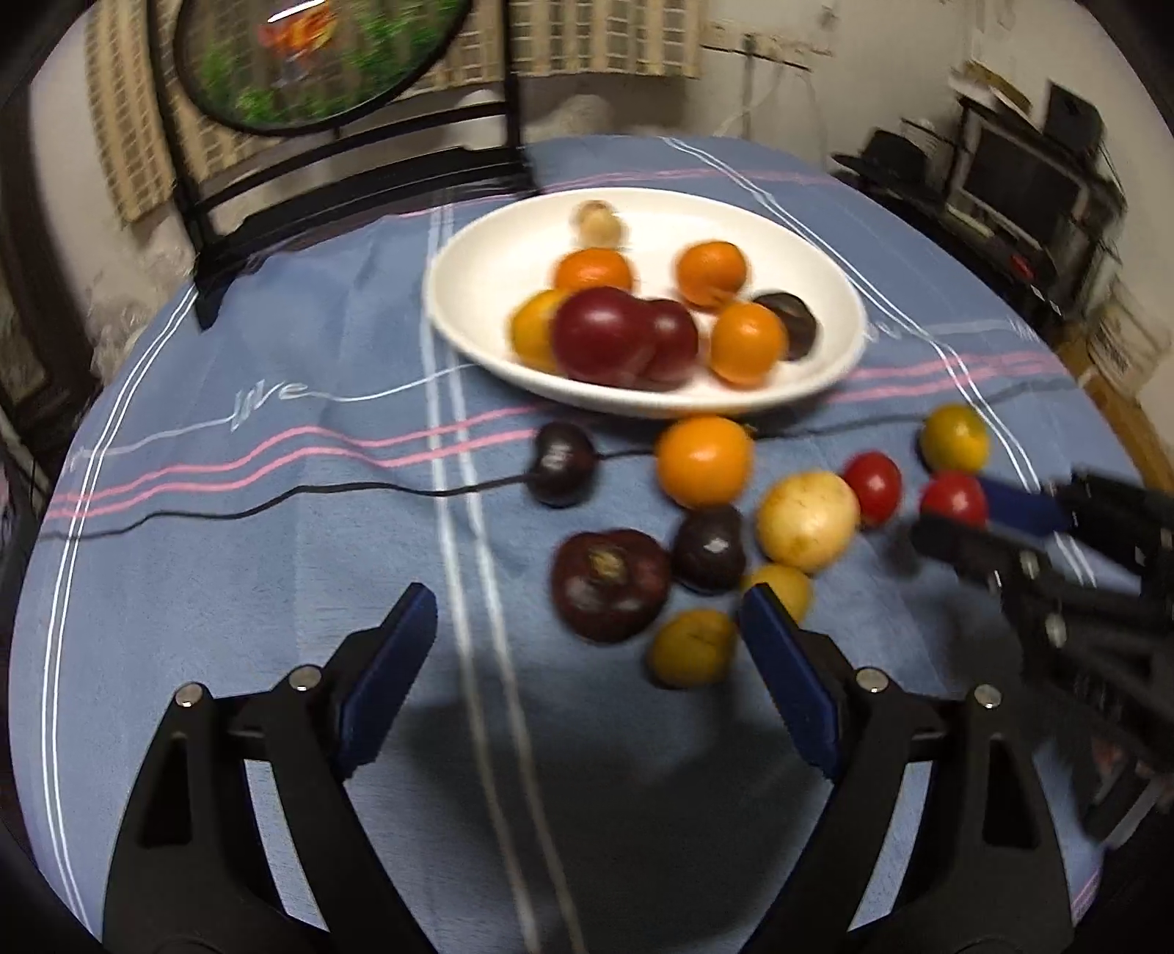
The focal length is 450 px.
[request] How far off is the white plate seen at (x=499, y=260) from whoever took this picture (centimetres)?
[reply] About 27.4 cm.
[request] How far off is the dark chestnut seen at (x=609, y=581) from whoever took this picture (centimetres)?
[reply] About 13.7 cm.
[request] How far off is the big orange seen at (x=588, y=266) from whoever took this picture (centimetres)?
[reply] About 20.8 cm.
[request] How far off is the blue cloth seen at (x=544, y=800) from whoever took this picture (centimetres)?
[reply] About 10.9 cm.
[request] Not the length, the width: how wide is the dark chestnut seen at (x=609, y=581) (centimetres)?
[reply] About 3.8 cm.
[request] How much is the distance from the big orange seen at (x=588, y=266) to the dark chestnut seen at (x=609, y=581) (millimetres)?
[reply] About 152 mm.
